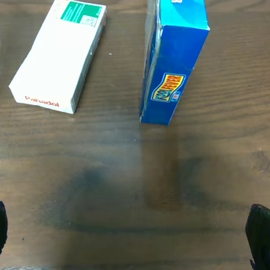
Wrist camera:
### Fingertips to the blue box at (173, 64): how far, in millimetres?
93

